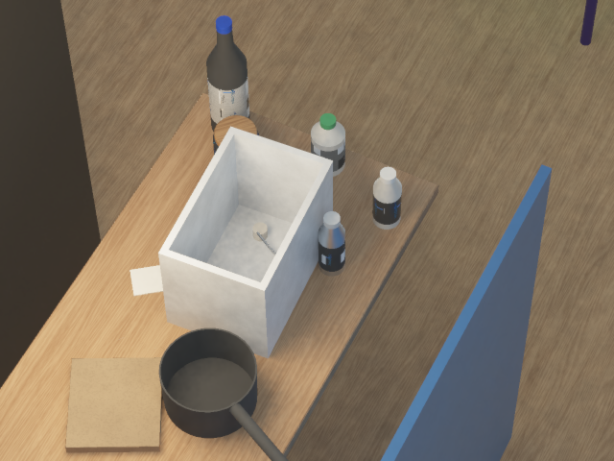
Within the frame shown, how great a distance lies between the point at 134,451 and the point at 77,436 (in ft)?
0.338

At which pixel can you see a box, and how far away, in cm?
(114, 405), 346.3 cm

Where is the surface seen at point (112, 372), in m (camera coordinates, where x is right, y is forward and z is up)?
(-0.344, 3.502, -0.250)

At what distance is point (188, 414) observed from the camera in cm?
338.7

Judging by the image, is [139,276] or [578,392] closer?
[139,276]

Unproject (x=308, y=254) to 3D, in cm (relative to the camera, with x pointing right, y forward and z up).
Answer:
(0.3, 357.1, -4.4)

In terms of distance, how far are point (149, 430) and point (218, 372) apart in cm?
17.3

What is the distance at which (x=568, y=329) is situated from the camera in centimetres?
454.1

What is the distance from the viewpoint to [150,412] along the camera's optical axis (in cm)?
345.4

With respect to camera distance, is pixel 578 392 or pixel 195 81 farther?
pixel 195 81

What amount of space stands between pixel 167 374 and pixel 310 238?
0.352 meters

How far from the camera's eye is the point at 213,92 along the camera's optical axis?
3723 mm

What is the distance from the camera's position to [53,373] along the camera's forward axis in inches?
138.81

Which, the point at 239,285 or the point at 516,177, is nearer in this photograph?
the point at 239,285

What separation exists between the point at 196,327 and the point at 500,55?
1727mm

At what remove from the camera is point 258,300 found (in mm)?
3391

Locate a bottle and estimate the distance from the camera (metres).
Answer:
(387,200), 3.622 metres

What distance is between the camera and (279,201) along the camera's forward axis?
3.664 m

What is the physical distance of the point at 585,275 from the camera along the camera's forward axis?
462.8 cm
